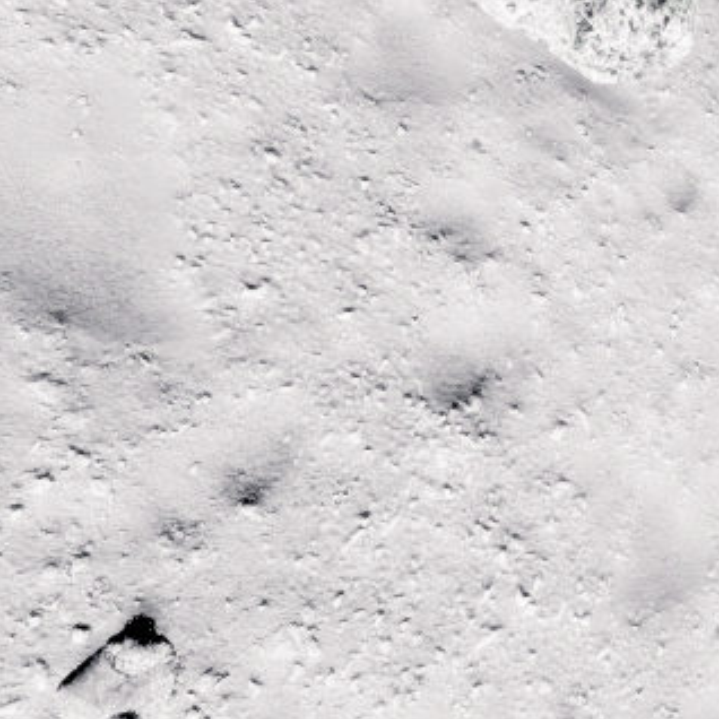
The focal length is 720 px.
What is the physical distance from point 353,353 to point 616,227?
102 inches

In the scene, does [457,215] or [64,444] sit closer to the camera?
[64,444]

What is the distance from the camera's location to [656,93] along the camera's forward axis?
6082 millimetres

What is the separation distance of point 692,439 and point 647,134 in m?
2.68

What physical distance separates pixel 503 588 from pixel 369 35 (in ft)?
12.8

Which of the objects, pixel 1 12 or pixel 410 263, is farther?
pixel 410 263

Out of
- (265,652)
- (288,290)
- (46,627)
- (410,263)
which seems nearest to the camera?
(46,627)

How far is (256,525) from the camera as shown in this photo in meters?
4.31

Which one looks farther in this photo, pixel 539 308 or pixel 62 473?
pixel 539 308

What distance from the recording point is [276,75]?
185 inches

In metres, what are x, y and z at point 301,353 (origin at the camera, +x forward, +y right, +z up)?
(4.52, -0.32, 0.07)

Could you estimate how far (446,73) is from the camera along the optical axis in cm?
524

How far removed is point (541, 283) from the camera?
17.4ft

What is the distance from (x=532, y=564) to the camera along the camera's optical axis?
16.3 feet

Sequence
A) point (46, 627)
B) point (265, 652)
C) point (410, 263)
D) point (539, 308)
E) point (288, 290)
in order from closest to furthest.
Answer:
point (46, 627), point (265, 652), point (288, 290), point (410, 263), point (539, 308)

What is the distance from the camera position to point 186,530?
4.17 m

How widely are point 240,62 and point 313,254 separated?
134 cm

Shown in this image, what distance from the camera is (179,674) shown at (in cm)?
408

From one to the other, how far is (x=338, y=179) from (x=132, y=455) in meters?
2.03

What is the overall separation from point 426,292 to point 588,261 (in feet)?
5.01

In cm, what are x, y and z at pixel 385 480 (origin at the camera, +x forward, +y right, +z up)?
(462, 19, -70)

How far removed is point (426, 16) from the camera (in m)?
5.24

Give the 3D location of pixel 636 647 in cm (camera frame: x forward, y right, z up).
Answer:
(523, 197, -198)
